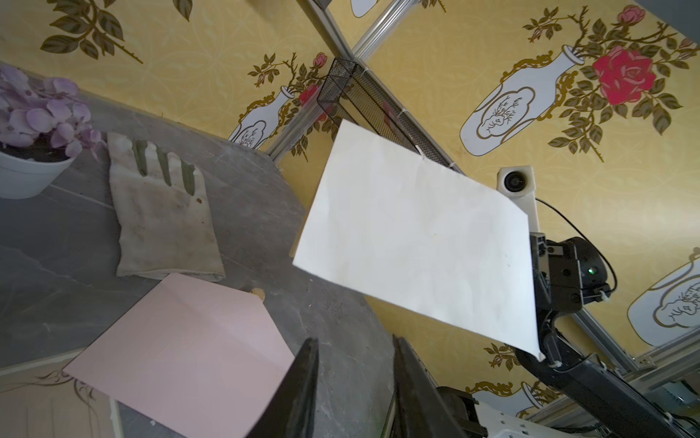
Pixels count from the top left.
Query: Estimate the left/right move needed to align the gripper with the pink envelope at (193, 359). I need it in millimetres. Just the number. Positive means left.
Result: 180
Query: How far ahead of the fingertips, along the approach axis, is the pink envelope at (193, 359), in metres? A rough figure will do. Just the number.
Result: 0.11
